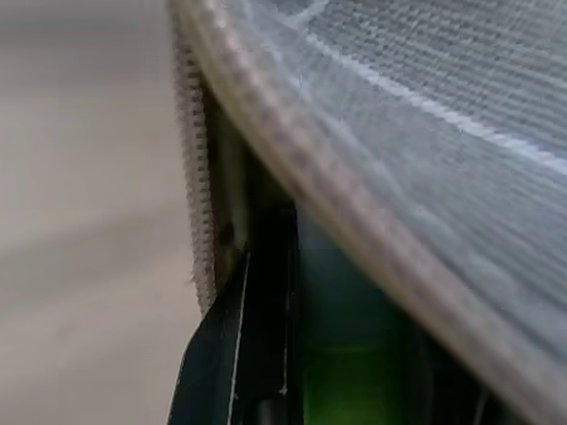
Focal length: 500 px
**How much distance separates the camera from the surface at x=518, y=116 in inches? Leave out the unit.**
2.5

**What's the z-distance of the green marker at x=350, y=401 from the camera in inches? Leave out the unit.**
2.8

**What's the straight distance from the surface at x=322, y=309 over to the green marker at x=350, y=401 in inches? Leave out the unit.**
0.5

**From the camera, how far is the surface at x=216, y=152 in inches? Leave out the unit.**
2.8

**How far off is the surface at x=441, y=112 from whoever took this picture in inches? Leave out the unit.**
2.5

**How far from the camera would you say the surface at x=363, y=8 is in inches? Leave out the unit.**
2.6

**The surface at x=322, y=309 closer than 4 in to the lens? Yes or no?**
yes

**Judging from the image, how far is the surface at x=363, y=8 from the surface at x=216, y=152 in inches? Leave out the unit.**
1.1

